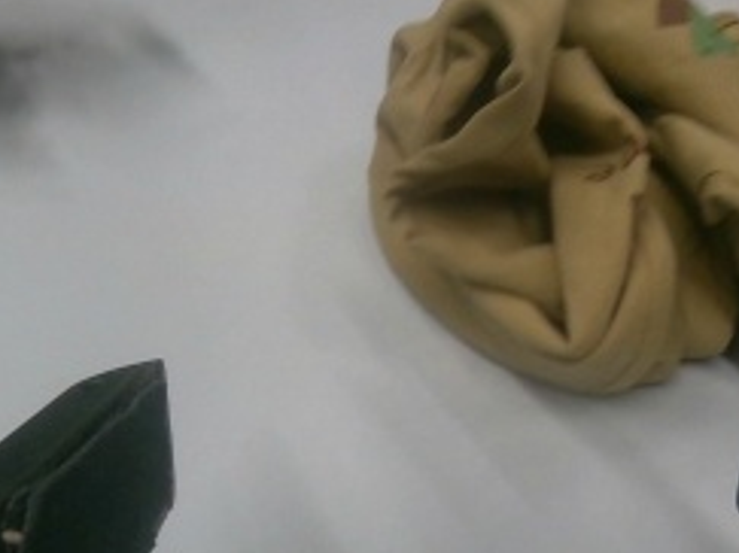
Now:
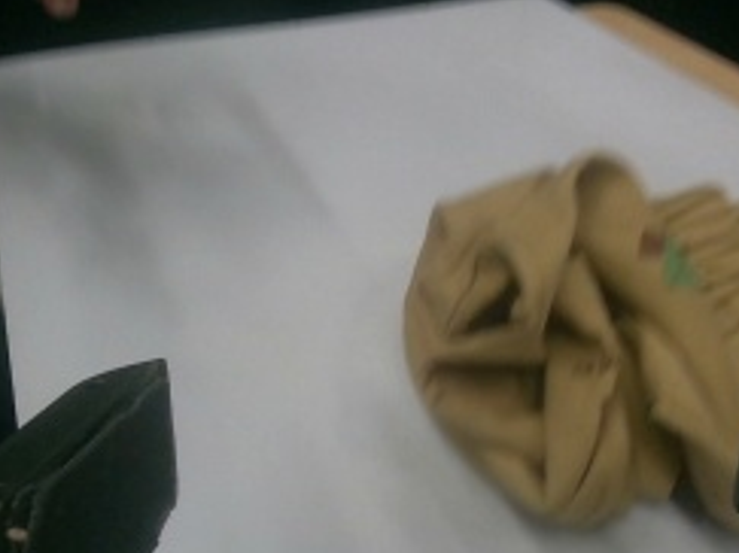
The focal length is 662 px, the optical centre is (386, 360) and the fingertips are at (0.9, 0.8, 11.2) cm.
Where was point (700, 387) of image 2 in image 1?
out of view
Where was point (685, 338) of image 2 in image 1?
[732, 117]
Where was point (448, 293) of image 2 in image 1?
[414, 108]
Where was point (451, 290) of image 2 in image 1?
[418, 103]
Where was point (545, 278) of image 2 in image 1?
[540, 33]
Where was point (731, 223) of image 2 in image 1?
out of view
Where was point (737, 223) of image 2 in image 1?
out of view
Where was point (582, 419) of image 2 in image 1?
[607, 227]
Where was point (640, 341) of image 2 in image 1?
[670, 134]
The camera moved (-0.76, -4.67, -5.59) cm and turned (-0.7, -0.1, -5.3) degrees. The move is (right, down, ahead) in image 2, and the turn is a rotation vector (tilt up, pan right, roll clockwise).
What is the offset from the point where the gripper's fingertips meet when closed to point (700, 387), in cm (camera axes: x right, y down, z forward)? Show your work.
Same point in image 1: out of view, so can't triangulate
Depth by eye ≈ 20.5 cm
Right of the camera = (x - centre x) * depth / focal length = (700 - 386) * 20.5 / 662 = 9.7 cm
Down from the camera = (y - centre y) * depth / focal length = (387 - 360) * 20.5 / 662 = 0.8 cm
Offset = (right, down, depth) - fingertips = (9.7, 0.8, 20.5) - (0.9, 0.8, 11.2) = (8.8, 0.0, 9.3) cm
Between the fingers? no
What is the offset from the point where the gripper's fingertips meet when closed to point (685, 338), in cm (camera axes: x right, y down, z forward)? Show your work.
Same point in image 1: (732, 117)
Lens distortion: small
Without the rotation = (732, 117) rotated by (0.7, 0.1, 5.3) degrees = (756, 141)
Disparity in y = 141 - 338 = -197 px
Pixels from centre = 141 - 360 = -219 px
Depth = (focal length * move down - pixels from centre * move ahead) / disparity = (662 * (-4.67) - (-219) * (-5.59)) / (-197) = (-3091.54 - 1224.21) / (-197) = -4315.75 / (-197) = 21.9 cm
Right of the camera = (x - centre x) * depth / focal length = (685 - 386) * 21.9 / 662 = 9.9 cm
Down from the camera = (y - centre y) * depth / focal length = (338 - 360) * 21.9 / 662 = -0.7 cm
Offset = (right, down, depth) - fingertips = (9.9, -0.7, 21.9) - (0.9, 0.8, 11.2) = (9.0, -1.5, 10.7) cm
Between the fingers? no
